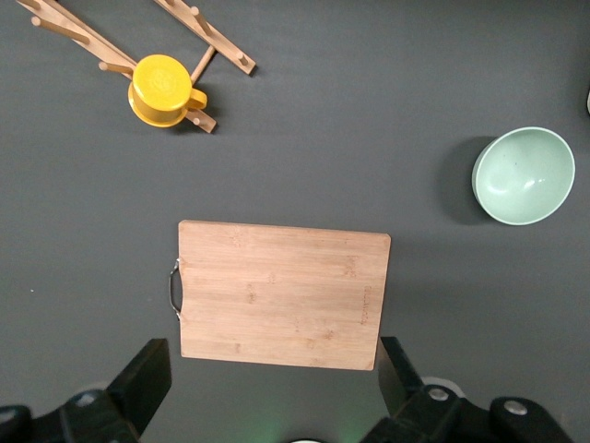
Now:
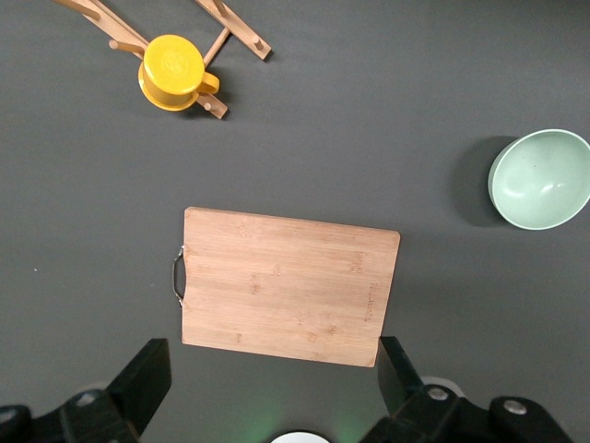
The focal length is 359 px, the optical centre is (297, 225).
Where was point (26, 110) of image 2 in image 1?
[19, 133]
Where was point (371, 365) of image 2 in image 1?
[370, 367]
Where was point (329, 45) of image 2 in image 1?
[311, 58]
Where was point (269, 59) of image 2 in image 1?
[254, 74]
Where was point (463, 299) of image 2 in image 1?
[456, 297]
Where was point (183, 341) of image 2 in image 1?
[183, 355]
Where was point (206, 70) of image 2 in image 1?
[194, 87]
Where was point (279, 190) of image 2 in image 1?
[270, 199]
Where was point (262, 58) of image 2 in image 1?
[247, 73]
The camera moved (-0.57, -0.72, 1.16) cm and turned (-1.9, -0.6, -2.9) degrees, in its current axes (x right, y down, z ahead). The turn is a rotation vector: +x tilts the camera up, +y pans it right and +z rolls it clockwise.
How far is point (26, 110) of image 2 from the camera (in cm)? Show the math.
Match in image 1: (19, 133)
Lens distortion: small
Corrected for the turn = (19, 133) rotated by (1.9, 0.6, 2.9) degrees = (28, 107)
Shift in y = 107 - 110 = -3 px, too small to triangulate
Estimated depth: about 53.0 cm
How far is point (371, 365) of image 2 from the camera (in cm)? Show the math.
Match in image 1: (370, 367)
Lens distortion: small
Corrected for the turn = (370, 367) rotated by (1.9, 0.6, 2.9) degrees = (366, 357)
Shift in y = 357 - 365 = -8 px, too small to triangulate
Estimated depth: about 60.3 cm
